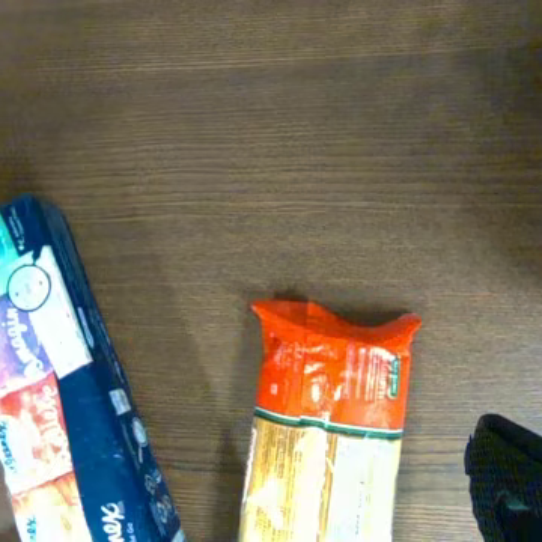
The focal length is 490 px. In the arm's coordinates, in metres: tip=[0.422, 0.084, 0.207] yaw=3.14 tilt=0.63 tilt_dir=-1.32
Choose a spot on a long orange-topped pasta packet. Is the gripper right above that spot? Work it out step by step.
Long orange-topped pasta packet: pixel (334, 381)
Where the gripper would land: (285, 381)
Gap right in the picture ≈ 0.027 m
Gap up in the picture ≈ 0.000 m
Picture right, in the arm's axes = (cos(yaw), sin(yaw)) = (cos(3.14), sin(3.14)) = (-1.000, 0.002)
Picture up, in the arm's axes = (-sin(yaw), cos(yaw)) = (-0.002, -1.000)
Move = gap right × picture right + gap up × picture up = 0.027 × (-1.000, 0.002) + 0.000 × (-0.002, -1.000) = (-0.027, 0.000) m
Goal = tip + move = (0.422, 0.084) + (-0.027, 0.000) = (0.395, 0.084) m
Length of the move = √((-0.027)² + 0.000²) = 0.027 m
Lined up (within 0.02 m)? 0.027 ≥ 0.02, so no
